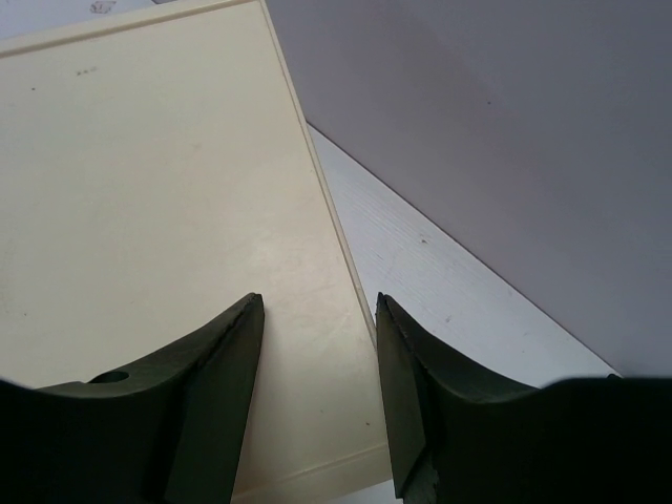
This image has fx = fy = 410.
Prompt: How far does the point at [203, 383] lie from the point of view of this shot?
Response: about 83 millimetres

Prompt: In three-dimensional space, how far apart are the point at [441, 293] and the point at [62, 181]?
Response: about 320 millimetres

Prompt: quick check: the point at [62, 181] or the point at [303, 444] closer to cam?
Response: the point at [303, 444]

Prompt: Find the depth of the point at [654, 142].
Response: about 204 millimetres

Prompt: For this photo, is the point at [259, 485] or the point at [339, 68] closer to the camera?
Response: the point at [259, 485]

